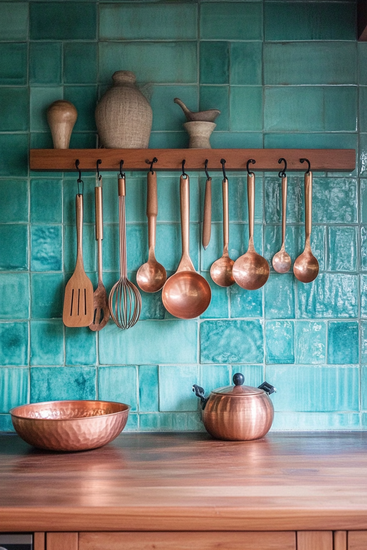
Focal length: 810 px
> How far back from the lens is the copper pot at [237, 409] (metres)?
1.566 m
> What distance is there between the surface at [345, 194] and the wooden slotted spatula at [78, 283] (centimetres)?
59.1 cm
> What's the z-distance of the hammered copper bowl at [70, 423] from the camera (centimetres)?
148.6 cm
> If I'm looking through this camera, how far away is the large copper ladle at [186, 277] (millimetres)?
1686 mm
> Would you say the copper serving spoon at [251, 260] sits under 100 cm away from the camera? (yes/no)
No
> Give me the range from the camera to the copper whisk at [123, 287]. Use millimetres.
1686 mm
